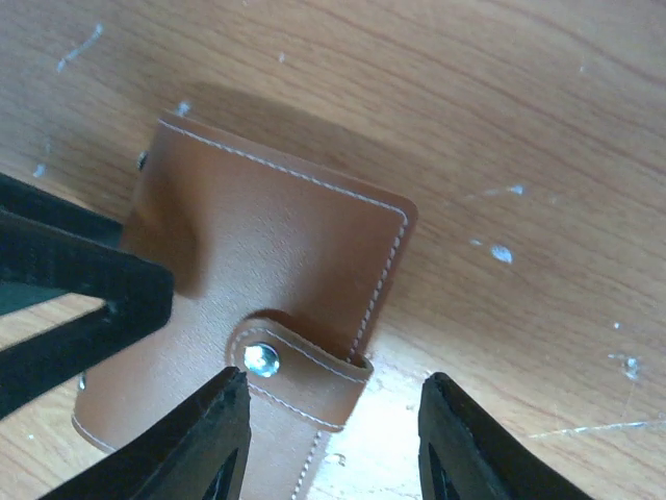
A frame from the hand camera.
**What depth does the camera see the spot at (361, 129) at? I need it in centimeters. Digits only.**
11.6

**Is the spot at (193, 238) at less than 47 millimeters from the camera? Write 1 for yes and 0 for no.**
0

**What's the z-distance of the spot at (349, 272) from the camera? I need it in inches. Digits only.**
4.2

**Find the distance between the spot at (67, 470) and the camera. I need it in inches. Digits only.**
5.9

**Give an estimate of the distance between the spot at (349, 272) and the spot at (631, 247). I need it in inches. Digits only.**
3.1

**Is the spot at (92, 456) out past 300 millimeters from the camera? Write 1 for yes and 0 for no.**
0

